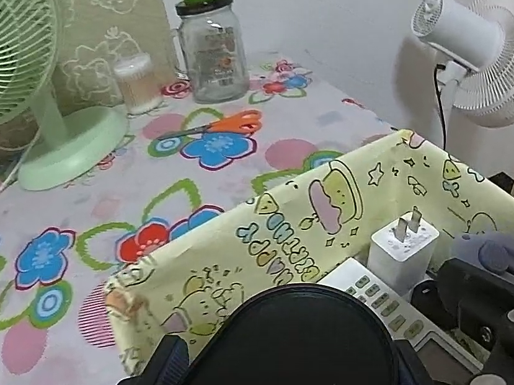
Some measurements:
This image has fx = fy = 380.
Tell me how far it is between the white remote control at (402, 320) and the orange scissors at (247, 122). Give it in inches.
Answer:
about 12.1 inches
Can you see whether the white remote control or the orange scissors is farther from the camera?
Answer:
the orange scissors
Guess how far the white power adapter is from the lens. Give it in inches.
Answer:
about 8.3 inches
